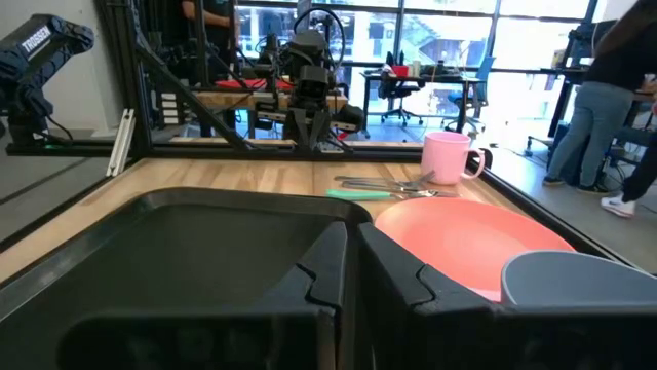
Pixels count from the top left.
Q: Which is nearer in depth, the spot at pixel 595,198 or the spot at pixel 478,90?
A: the spot at pixel 595,198
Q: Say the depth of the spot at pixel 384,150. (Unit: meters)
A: around 0.82 m
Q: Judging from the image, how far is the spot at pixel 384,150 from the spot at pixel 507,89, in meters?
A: around 4.55 m
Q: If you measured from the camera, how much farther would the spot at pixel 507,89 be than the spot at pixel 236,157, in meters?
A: around 3.79 m
